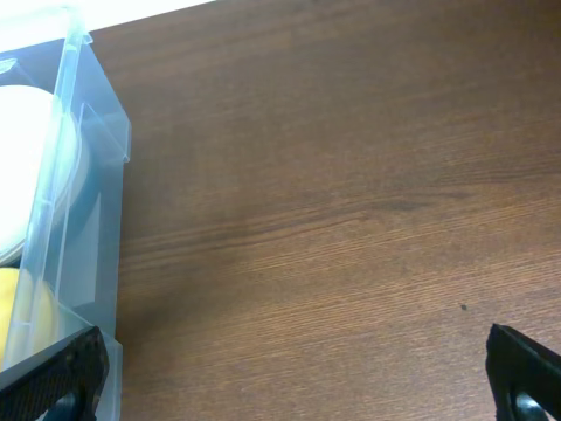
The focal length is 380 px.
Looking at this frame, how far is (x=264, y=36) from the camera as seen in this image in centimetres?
50.8

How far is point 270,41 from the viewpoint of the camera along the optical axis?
1.642 ft

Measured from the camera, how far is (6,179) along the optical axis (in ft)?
1.337

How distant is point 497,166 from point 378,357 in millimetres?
216

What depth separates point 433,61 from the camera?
1.446 feet

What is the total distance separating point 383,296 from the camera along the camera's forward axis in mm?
317

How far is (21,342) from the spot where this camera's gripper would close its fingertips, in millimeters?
182

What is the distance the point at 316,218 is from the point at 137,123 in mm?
257

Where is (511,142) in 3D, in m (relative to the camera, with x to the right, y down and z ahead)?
(0.230, -0.068, 0.371)

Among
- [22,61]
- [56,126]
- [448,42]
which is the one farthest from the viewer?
[448,42]

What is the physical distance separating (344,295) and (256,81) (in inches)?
11.25

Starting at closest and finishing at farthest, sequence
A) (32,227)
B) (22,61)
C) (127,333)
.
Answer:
(32,227), (127,333), (22,61)

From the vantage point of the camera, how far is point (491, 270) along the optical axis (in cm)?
31.4

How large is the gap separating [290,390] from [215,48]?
1.406 feet

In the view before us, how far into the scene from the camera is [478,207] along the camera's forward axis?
13.51 inches

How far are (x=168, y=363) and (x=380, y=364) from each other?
0.173 metres

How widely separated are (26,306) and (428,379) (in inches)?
10.74

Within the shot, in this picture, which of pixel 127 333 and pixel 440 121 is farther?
pixel 440 121

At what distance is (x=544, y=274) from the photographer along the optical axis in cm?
30.6

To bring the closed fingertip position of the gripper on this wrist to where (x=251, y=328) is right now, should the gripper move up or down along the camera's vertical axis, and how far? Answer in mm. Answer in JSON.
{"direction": "down", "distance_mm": 65}

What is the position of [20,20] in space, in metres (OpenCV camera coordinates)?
(-0.251, -0.183, 0.367)

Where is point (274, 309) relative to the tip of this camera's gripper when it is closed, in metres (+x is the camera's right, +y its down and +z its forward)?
(-0.007, 0.050, 0.231)

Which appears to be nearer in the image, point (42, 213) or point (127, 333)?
point (42, 213)

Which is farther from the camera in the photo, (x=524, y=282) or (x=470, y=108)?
(x=470, y=108)

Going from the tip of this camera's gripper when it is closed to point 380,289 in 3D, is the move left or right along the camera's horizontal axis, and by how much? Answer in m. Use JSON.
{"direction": "right", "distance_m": 0.083}

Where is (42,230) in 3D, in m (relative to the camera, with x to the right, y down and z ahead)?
(-0.153, 0.013, 0.245)

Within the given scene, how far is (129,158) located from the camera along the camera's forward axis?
1.419 feet
